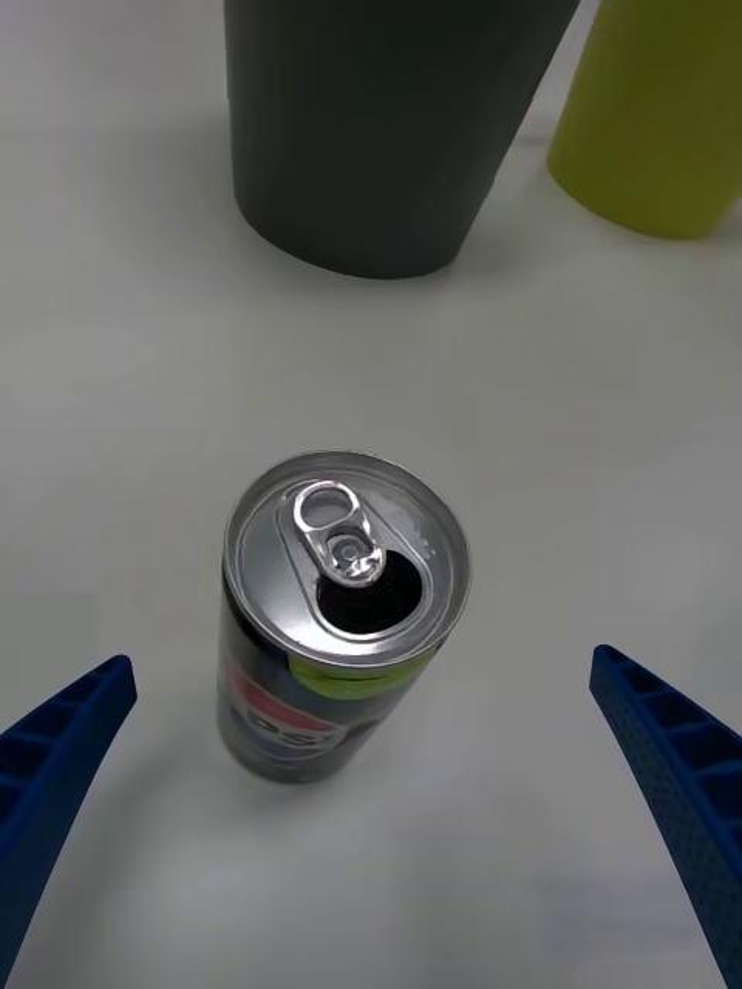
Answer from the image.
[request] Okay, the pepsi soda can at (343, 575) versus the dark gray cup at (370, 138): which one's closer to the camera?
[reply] pepsi soda can
